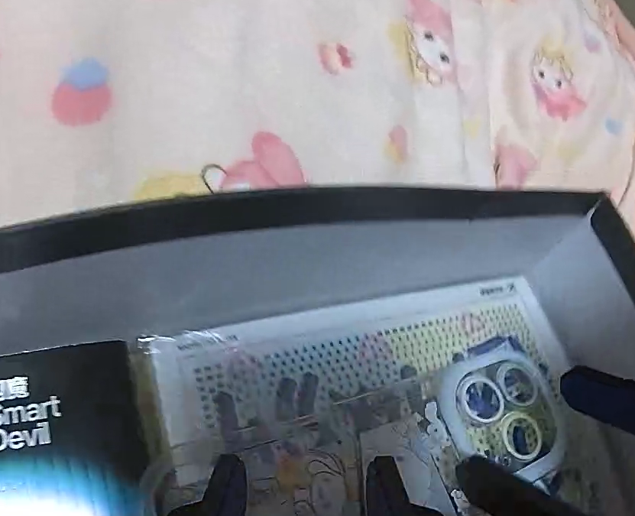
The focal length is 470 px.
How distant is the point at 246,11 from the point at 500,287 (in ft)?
0.613

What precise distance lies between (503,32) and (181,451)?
0.376 m

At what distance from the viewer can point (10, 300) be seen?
103 millimetres

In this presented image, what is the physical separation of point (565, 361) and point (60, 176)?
0.766 feet

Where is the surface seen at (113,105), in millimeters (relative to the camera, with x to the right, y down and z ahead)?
(-88, -71, 189)

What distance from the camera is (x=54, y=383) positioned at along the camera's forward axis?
121mm

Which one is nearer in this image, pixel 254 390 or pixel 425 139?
pixel 254 390

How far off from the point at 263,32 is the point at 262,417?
0.625 feet

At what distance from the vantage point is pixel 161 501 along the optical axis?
114 mm

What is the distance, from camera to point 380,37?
0.851 ft

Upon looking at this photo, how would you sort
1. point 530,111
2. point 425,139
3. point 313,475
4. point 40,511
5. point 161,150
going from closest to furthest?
1. point 40,511
2. point 313,475
3. point 161,150
4. point 425,139
5. point 530,111

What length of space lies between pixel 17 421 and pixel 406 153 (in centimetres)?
21.7

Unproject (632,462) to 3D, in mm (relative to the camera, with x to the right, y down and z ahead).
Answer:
(145, 84, 165)

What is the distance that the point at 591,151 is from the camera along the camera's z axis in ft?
1.208

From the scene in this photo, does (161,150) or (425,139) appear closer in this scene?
(161,150)

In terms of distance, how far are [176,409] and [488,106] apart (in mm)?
280

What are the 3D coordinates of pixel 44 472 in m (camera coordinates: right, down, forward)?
(-0.077, 0.057, 0.106)

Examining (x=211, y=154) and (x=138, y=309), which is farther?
(x=211, y=154)

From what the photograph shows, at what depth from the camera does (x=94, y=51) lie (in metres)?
0.190

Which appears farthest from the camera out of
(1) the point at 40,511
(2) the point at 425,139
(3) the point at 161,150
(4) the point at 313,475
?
(2) the point at 425,139

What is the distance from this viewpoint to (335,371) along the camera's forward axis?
15.4cm

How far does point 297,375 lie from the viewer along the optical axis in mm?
149

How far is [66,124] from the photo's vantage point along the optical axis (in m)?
0.179
